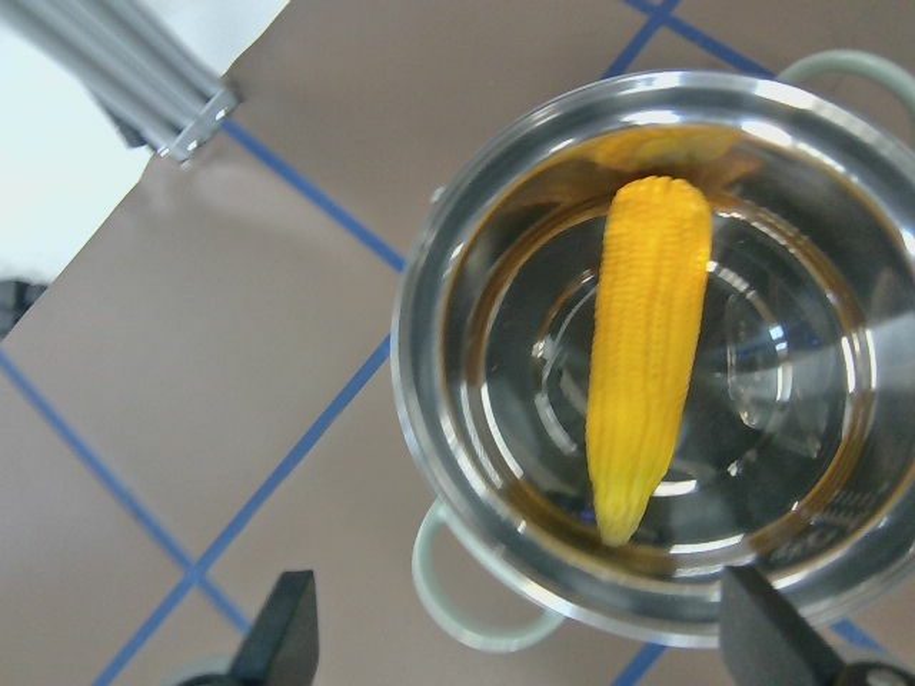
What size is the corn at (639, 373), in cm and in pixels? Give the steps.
Physical span ≈ 17.4 cm
Edge pixels: (618, 543), (665, 177)
Apparent span = √((665 − 618)² + (543 − 177)²) = 369 px
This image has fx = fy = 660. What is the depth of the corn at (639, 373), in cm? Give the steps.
Depth = focal length × physical span / apparent span = 660 × 17.4 / 369 = 31.1 cm
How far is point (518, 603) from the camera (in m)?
0.374
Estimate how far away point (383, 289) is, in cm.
42.8
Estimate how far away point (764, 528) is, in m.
0.322
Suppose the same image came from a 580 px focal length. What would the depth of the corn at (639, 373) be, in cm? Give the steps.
Depth = focal length × physical span / apparent span = 580 × 17.4 / 369 = 27.3 cm
